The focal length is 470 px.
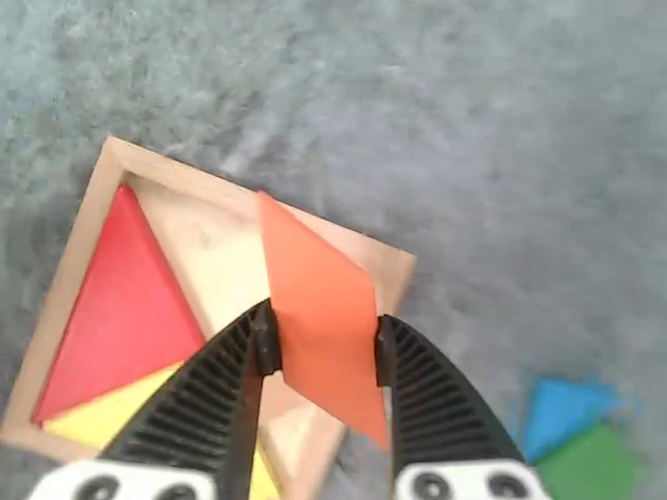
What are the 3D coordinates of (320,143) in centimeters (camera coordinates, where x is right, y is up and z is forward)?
(-0.9, 4.2, 18.4)

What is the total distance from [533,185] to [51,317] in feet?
0.64

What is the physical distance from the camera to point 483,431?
87 millimetres

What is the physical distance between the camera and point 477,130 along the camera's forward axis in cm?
18.9

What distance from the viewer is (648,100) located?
0.634 feet

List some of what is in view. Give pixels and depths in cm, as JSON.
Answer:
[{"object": "orange parallelogram", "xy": [314, 271], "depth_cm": 12.1}, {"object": "red triangle", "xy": [116, 302], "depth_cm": 17.5}]

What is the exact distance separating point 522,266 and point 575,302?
0.03m

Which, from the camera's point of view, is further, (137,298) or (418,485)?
(137,298)

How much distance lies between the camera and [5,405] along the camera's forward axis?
18.4cm

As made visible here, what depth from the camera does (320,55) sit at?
18.1cm

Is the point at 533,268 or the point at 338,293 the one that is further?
the point at 533,268

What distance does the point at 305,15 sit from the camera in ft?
0.59

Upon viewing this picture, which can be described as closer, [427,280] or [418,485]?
[418,485]

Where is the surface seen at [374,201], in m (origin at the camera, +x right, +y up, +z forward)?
(0.012, 0.020, 0.188)

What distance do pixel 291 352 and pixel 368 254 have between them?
0.06 metres

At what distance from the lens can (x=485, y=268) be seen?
195 millimetres

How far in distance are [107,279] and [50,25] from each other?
0.324 ft

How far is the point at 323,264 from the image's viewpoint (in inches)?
4.73
